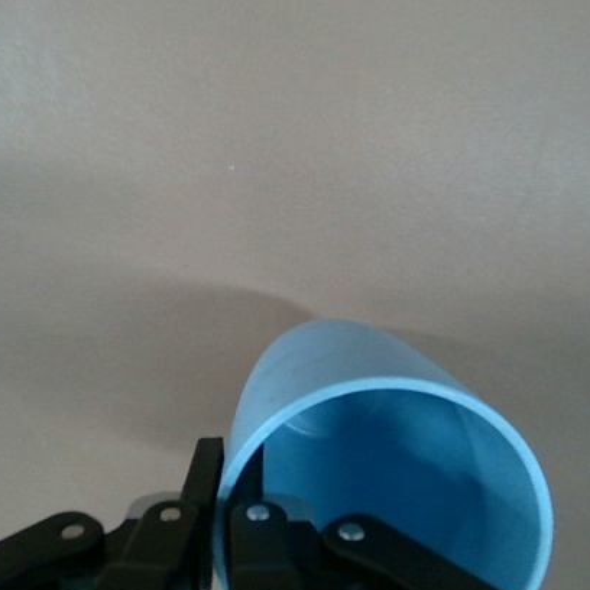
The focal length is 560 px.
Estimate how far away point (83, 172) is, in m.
0.248
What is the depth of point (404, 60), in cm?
24.0
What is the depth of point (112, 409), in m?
0.264
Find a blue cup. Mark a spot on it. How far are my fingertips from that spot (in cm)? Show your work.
Where the fingertips would meet: at (228, 494), depth ≈ 16.4 cm
Blue cup: at (375, 464), depth ≈ 22.5 cm
Ahead = object depth - fingertip depth = 22.5 - 16.4 = 6.1 cm
Right of the fingertips ≈ 5.5 cm
Down from the fingertips ≈ 1.1 cm
Total distance = √(ahead² + right² + down²) = √(6.1² + 5.5² + 1.1²) = 8.3 cm
